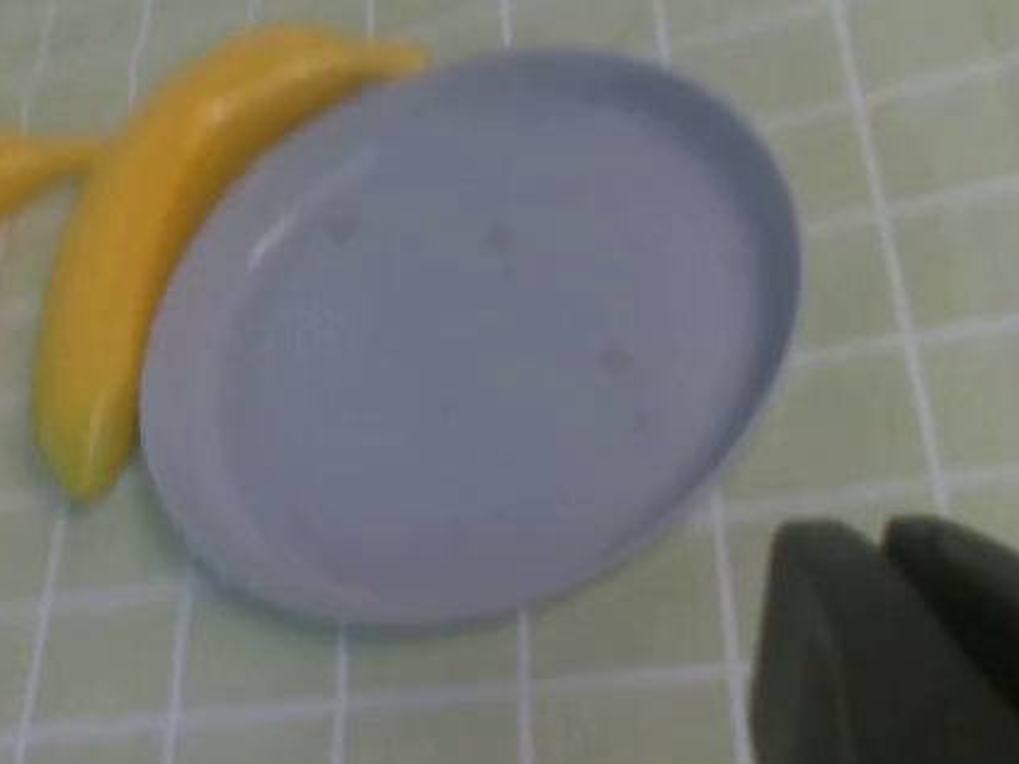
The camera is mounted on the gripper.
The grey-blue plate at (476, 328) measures 18.7 centimetres across.
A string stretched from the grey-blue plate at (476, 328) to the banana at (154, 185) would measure 12.0 centimetres.
